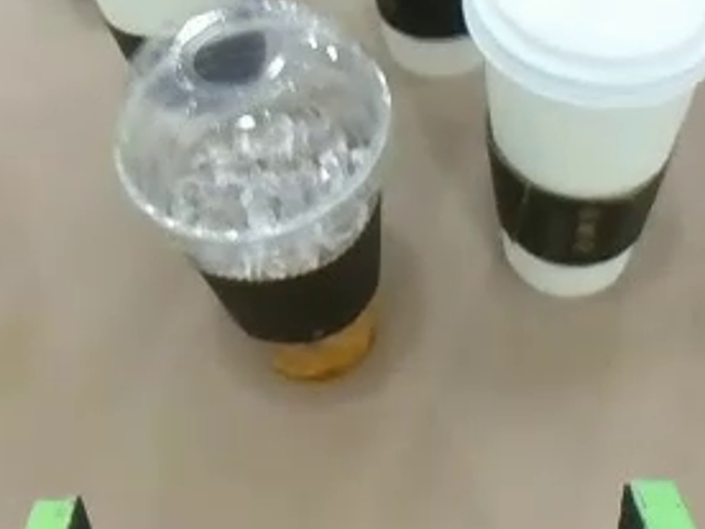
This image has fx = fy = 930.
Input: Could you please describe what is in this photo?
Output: Several disposable cups with dark sleeves stand on a plain brownish surface, including a clear one with a domed lid and a white one with a white lid. Two more cups are partly visible at the top edge. The green tips of the gripper show at the bottom corners.
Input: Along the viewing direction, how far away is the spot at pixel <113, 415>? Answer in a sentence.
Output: It's about 40.8 cm away.
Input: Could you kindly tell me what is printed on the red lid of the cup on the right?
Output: The lid of the cup on the right is white, not red, and no print is visible on it.
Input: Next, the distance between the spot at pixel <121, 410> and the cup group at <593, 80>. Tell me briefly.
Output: About 25.6 cm apart.
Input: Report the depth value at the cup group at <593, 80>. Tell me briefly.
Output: Somewhere near 27.1 cm.
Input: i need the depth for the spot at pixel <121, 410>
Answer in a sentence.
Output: I'd say 40.9 cm.
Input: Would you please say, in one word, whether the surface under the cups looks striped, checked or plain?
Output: Plain
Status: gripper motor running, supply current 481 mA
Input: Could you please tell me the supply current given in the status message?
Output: The supply current is 481 mA.
